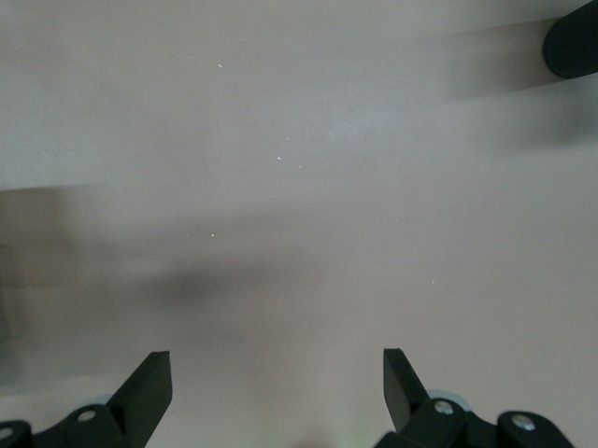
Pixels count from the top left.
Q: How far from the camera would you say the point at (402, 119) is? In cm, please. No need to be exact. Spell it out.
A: fifty-eight centimetres
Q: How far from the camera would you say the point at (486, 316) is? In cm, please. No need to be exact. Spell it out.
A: sixty-four centimetres
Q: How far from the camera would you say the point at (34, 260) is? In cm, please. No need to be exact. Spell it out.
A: sixty-three centimetres
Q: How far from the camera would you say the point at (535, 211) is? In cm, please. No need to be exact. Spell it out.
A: sixty-one centimetres
